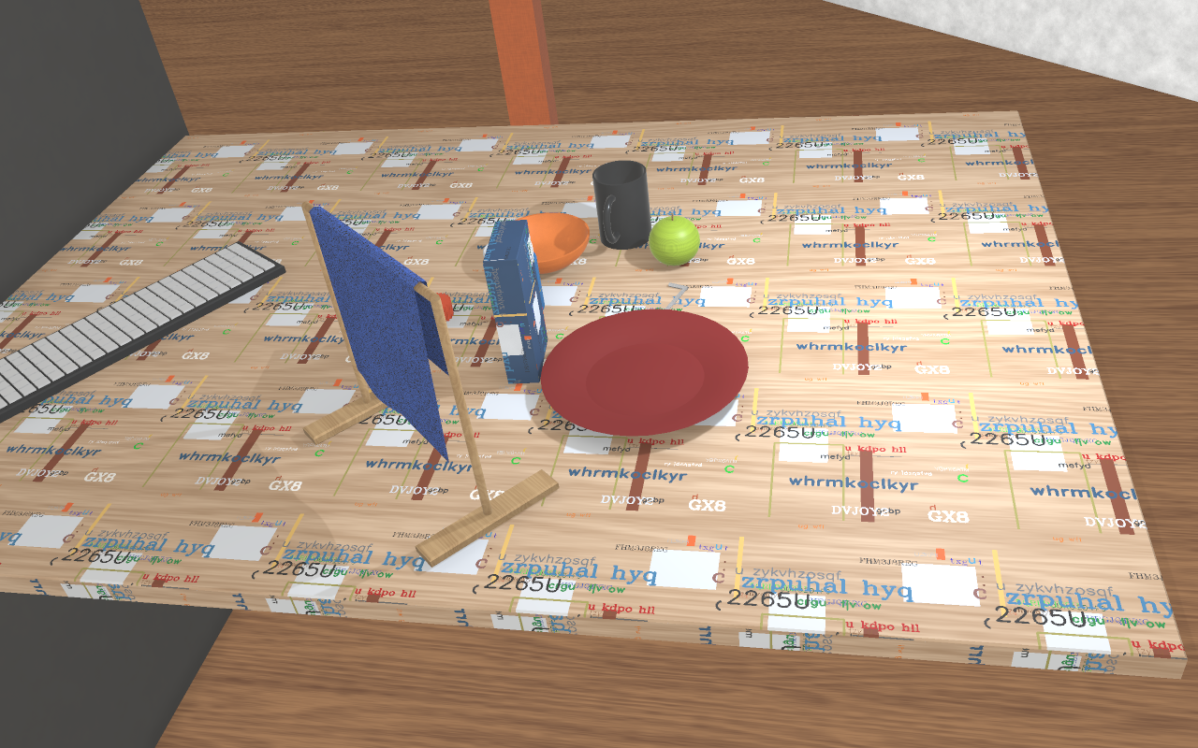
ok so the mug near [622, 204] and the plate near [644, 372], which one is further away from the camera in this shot the mug
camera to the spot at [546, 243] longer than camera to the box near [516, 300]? yes
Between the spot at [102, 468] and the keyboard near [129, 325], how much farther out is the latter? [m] approx. 0.22 m
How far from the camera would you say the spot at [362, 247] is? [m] approx. 1.01 m
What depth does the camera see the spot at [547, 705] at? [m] approx. 1.94 m
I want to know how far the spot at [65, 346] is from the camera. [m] approx. 1.43 m
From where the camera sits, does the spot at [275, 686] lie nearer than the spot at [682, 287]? no
